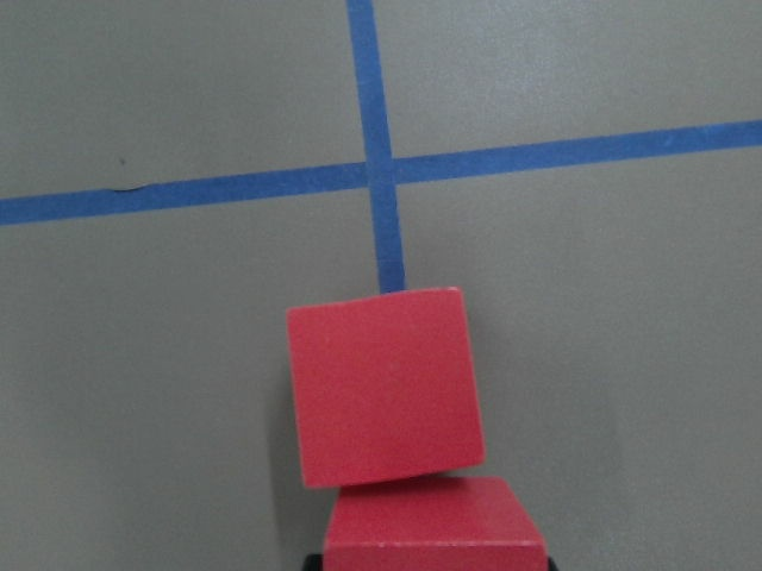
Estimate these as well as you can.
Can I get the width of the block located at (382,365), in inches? I'd say 2.0 inches.
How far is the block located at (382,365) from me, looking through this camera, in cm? Around 15.3 centimetres.
